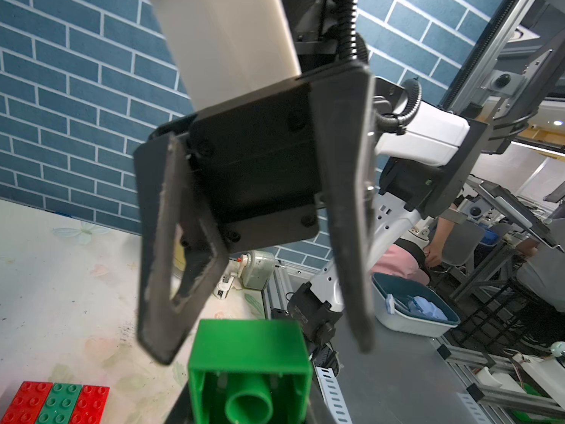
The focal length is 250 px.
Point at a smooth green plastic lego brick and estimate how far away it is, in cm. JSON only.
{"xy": [52, 421], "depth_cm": 28.4}
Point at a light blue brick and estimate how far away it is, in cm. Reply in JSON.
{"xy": [54, 141], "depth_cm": 58.7}
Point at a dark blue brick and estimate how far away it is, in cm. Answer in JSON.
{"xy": [52, 55], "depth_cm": 50.9}
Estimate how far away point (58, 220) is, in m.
0.614
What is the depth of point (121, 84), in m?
0.543
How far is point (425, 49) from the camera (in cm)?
54.1
